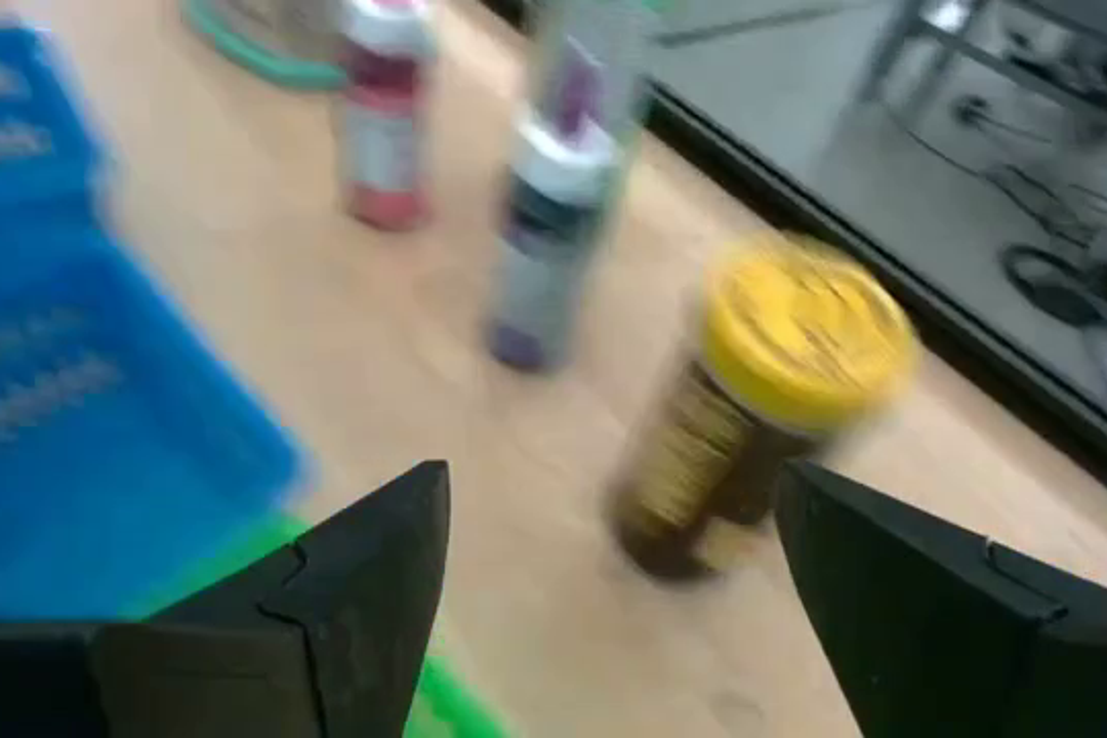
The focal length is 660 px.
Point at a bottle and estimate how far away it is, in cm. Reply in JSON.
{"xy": [382, 175], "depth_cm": 28.1}
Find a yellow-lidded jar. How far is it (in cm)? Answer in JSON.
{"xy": [804, 355], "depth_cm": 14.0}
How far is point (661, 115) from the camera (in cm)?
38.5
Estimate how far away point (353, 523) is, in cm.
8.0
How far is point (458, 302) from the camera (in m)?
0.279
